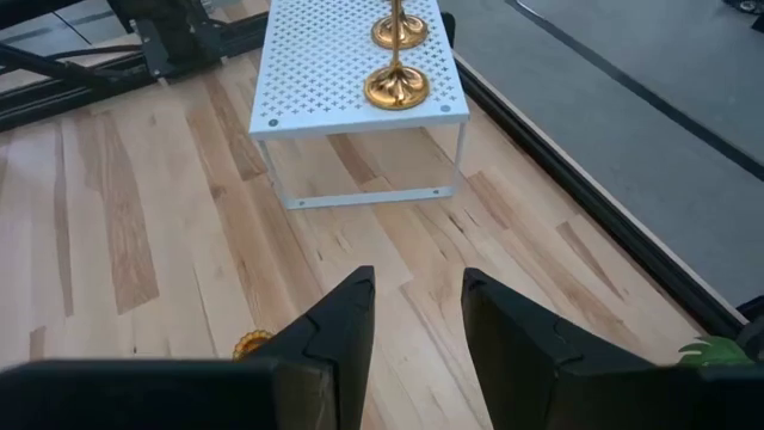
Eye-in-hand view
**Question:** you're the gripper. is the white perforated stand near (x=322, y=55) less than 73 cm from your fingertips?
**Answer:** Yep

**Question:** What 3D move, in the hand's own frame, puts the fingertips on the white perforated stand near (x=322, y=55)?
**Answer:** 8.0 cm left; 7.4 cm up; 38.5 cm forward

